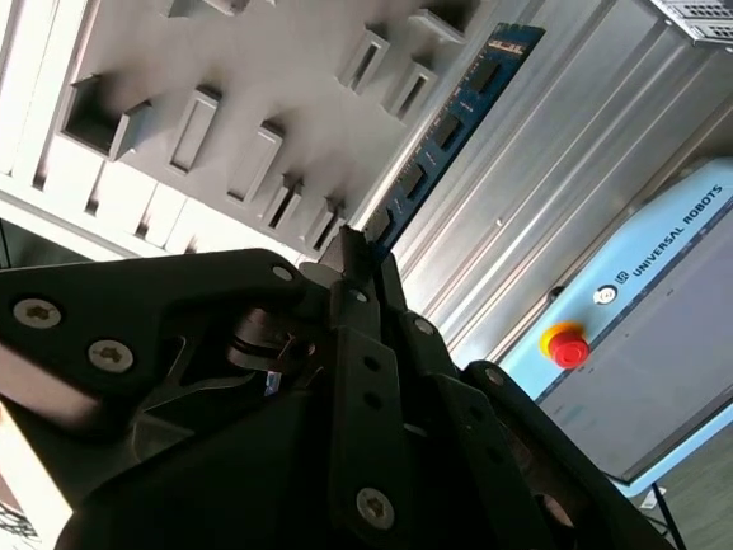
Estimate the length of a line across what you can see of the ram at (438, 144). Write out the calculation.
Real size ≈ 7.2 cm
Edges: (372, 238), (523, 26)
Size in the image = sqrt((523 - 372)^2 + (238 - 26)^2) = 260 px
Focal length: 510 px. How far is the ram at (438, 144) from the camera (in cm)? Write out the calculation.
Distance = focal length * real size / size in the image = 510 * 7.2 / 260 = 14.1 cm
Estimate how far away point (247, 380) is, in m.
0.11
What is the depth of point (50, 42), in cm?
32.0
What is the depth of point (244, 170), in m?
0.35
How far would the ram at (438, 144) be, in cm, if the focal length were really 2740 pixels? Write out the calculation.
Distance = focal length * real size / size in the image = 2740 * 7.2 / 260 = 75.9 cm
